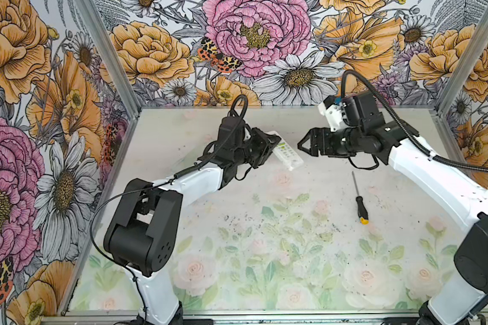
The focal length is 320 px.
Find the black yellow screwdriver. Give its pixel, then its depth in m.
(363, 215), 0.940 m
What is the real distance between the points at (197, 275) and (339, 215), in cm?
43.2
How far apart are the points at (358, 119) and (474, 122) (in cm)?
65.3
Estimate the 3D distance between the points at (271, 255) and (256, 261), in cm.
4.6
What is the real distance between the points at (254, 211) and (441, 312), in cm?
53.5
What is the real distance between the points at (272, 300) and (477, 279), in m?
0.495
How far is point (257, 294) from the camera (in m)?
0.817
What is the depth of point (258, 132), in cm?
84.6
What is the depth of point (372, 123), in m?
0.651
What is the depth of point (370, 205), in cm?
96.9
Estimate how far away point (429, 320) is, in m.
0.668
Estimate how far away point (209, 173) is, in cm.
65.9
